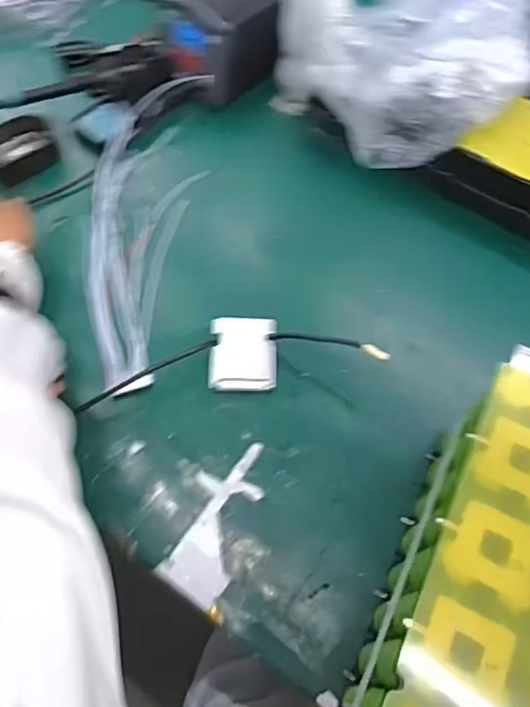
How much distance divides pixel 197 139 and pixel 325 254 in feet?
0.790

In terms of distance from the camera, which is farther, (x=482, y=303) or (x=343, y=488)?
(x=482, y=303)

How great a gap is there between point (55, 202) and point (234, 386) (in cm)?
31.0

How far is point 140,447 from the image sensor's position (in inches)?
21.23

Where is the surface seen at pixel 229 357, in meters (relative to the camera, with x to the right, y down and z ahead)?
(-0.036, 0.005, 0.572)

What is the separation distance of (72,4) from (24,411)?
713mm

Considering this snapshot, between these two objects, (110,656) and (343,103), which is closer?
(110,656)

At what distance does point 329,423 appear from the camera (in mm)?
562

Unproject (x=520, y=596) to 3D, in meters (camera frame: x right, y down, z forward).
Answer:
(0.161, 0.154, 0.367)

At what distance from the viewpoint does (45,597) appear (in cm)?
30.0

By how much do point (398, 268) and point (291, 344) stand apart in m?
0.273

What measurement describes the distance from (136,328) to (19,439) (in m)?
0.255

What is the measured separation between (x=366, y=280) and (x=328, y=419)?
327 mm

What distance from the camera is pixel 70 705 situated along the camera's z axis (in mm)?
269

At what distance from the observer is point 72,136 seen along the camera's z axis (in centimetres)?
73.1

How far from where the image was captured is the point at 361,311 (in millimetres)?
846

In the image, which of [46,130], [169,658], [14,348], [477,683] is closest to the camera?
[477,683]

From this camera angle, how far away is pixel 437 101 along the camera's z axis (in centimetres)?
63.5

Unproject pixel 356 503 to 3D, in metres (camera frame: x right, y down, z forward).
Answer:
(0.083, 0.138, 0.529)

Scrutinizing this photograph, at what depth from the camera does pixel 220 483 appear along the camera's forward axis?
0.534 meters

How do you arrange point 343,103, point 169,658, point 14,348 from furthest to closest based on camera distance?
point 169,658 → point 343,103 → point 14,348

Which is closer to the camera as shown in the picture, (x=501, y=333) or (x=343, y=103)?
(x=343, y=103)

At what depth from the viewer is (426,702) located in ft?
1.102
